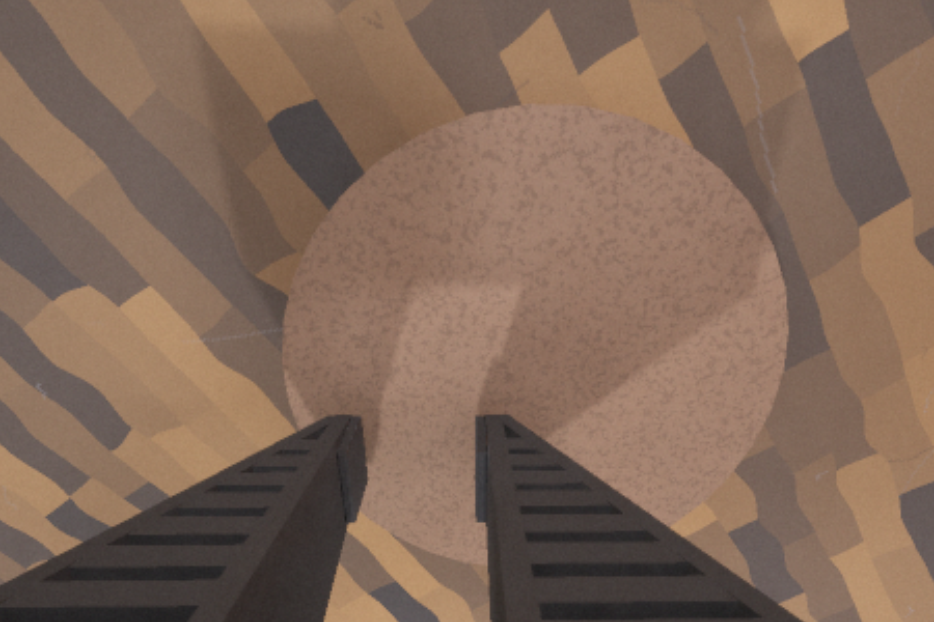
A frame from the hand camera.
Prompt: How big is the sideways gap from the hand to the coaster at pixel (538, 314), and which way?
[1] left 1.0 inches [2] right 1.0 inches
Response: [2]

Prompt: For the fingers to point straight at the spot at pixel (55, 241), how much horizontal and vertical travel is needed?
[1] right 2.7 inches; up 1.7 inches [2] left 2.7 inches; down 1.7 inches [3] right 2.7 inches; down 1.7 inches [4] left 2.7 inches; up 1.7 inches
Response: [4]

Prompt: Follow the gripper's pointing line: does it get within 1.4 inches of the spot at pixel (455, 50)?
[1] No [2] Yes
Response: [1]

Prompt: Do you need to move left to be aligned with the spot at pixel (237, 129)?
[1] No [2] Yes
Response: [2]

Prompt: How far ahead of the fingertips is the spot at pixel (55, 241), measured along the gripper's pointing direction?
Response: 0.3 inches

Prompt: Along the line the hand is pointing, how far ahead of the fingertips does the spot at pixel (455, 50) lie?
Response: 0.2 inches

